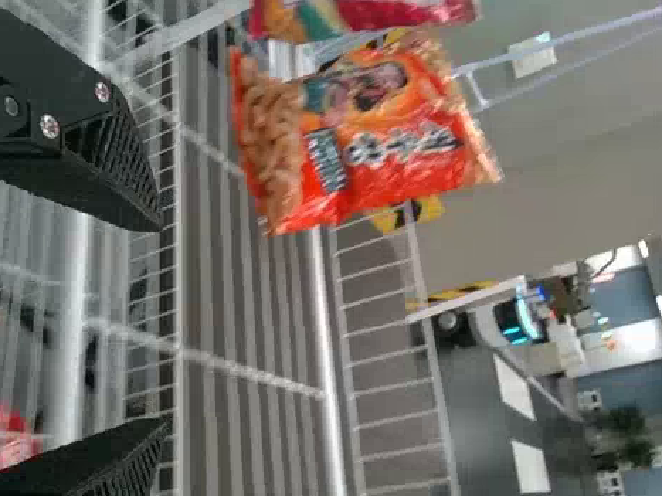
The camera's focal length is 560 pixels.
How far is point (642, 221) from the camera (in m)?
1.916
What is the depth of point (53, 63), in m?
0.121
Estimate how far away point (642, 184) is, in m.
1.713
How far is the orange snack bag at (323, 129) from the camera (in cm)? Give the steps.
Actual size ≈ 19.4 cm
Endpoints: (239, 145), (465, 105)
Size in the image = √((465 - 239)² + (145 - 105)²) = 230 px
Distance = focal length · actual size / size in the image = 560 · 19.4 / 230 = 47.2 cm
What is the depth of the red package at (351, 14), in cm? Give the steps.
Actual size ≈ 20.8 cm
Endpoints: (253, 14), (477, 14)
Size in the image = 477 - 253 = 224 px
Distance = focal length · actual size / size in the image = 560 · 20.8 / 224 = 52.0 cm
